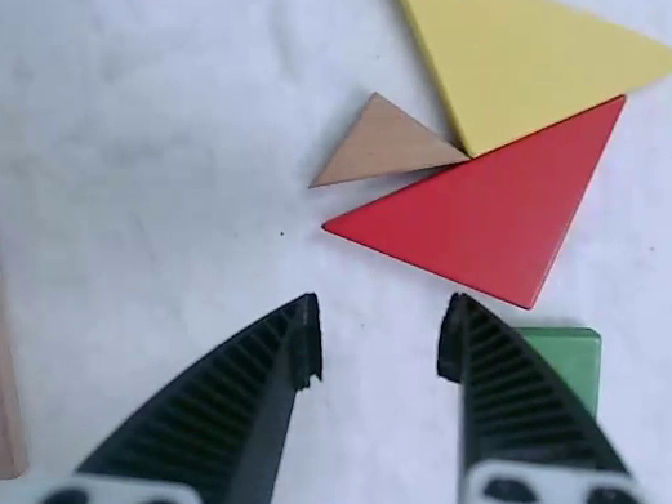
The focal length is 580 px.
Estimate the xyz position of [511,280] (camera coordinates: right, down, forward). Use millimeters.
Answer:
(51, 8, 171)

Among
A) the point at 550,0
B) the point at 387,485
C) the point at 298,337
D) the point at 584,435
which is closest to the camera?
the point at 584,435

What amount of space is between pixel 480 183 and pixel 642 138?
0.051m

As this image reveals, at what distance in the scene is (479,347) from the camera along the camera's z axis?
0.369 ft

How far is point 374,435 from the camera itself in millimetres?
192

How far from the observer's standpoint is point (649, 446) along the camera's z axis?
7.46 inches

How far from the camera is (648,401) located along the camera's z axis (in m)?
0.187

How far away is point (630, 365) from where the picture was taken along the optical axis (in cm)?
18.5

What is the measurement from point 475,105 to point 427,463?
11.4 cm

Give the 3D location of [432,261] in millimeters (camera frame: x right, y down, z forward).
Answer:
(28, 3, 171)

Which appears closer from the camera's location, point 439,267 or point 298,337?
point 298,337

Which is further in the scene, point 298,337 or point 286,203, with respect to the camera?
point 286,203

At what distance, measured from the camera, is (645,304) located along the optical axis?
0.181 meters

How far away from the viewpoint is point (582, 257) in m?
0.179

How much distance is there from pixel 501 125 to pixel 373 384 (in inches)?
3.48

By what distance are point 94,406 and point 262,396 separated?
117mm

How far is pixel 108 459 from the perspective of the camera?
8.5 cm

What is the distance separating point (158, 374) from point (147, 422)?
103 mm

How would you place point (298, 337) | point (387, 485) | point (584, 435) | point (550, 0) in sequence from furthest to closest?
1. point (387, 485)
2. point (550, 0)
3. point (298, 337)
4. point (584, 435)

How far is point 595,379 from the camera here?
0.582 ft

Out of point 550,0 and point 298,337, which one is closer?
point 298,337

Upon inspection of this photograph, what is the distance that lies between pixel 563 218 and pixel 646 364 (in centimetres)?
5.6

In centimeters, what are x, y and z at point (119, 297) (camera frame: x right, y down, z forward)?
(-6.9, 1.4, 18.7)
